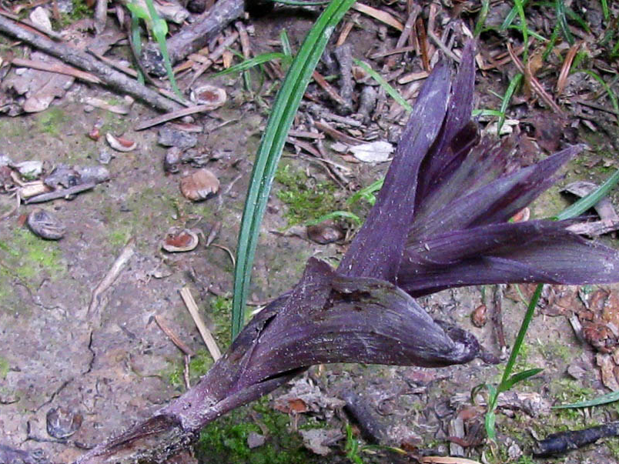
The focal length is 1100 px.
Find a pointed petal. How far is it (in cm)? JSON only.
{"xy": [516, 258], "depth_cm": 28.1}
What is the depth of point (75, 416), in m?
0.383
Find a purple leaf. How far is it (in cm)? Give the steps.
Position in the image: (350, 328)
Edge pixels: (235, 344), (475, 339)
Size in the image = √((475 − 235)² + (344 − 339)²) = 240 px
Real size ≈ 6.3 cm
Distance from the camera = focal length × real size ÷ size in the image = 1100 × 6.3 ÷ 240 = 28.9 cm
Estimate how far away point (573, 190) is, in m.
0.461
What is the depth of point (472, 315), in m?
0.425
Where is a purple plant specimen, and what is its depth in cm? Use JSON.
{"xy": [383, 280], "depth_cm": 27.9}
